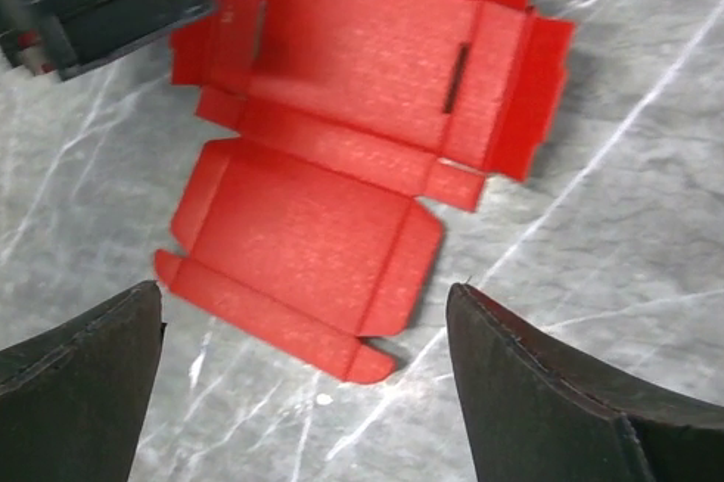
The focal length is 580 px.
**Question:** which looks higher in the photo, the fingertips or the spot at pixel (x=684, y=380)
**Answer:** In the photo, the fingertips appear higher than the spot at pixel (x=684, y=380).

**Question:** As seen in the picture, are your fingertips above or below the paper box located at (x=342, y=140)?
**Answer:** In the picture, the fingertips are below the paper box located at (x=342, y=140).

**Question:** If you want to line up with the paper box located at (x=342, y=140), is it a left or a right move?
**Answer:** Pretty sure it's right.

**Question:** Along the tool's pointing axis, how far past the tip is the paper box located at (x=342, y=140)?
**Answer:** Still 16.2 centimeters.

